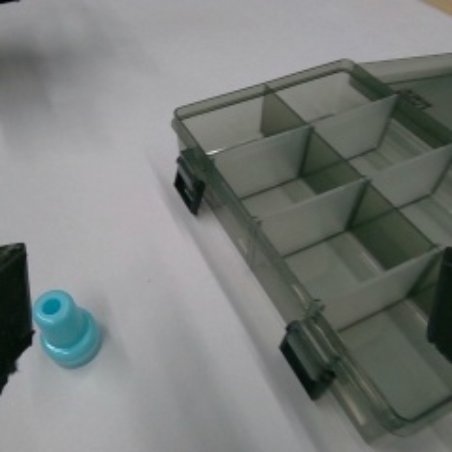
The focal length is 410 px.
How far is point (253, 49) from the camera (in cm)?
37.6
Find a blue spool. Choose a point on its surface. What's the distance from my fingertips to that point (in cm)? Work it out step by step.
Where the fingertips would meet: pixel (220, 249), depth ~ 11.2 cm
Blue spool: pixel (64, 321), depth ~ 17.0 cm
Ahead = object depth - fingertip depth = 17.0 - 11.2 = 5.8 cm
Right of the fingertips ~ -6.0 cm
Down from the fingertips ~ 3.3 cm
Total distance = sqrt(ahead**2 + right**2 + down**2) = sqrt(5.8**2 + (-6.0)**2 + 3.3**2) = 9.0 cm
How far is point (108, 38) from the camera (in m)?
0.406
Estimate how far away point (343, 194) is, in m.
0.203
